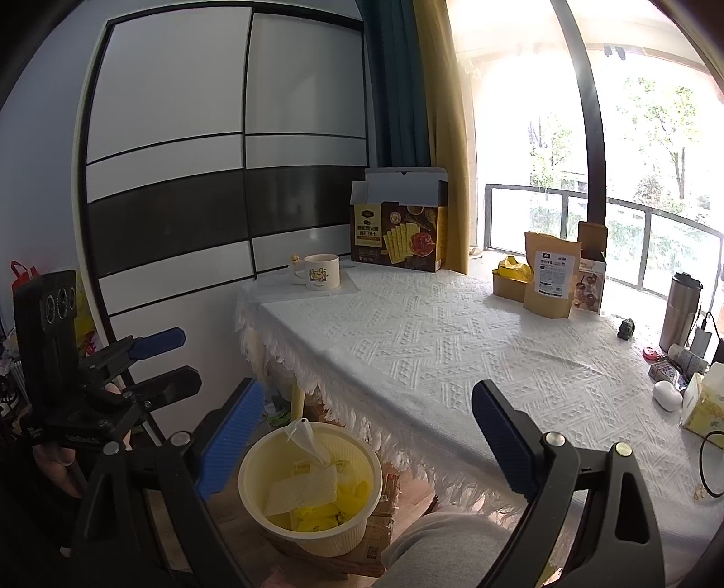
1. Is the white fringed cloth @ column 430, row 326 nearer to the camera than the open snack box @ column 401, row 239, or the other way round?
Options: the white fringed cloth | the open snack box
the white fringed cloth
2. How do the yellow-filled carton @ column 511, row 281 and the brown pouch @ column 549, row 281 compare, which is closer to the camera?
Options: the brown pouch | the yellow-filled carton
the brown pouch
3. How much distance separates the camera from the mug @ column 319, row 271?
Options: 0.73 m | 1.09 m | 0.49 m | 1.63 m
0.73 m
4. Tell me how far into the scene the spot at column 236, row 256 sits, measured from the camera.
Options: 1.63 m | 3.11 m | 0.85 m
0.85 m
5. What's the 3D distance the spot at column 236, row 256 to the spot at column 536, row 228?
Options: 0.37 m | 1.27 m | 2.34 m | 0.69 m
2.34 m
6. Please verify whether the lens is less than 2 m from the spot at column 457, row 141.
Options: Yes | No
Yes
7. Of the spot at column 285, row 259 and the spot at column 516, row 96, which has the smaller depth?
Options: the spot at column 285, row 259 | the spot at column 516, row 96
the spot at column 285, row 259
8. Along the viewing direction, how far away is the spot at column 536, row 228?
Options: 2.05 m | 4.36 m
2.05 m
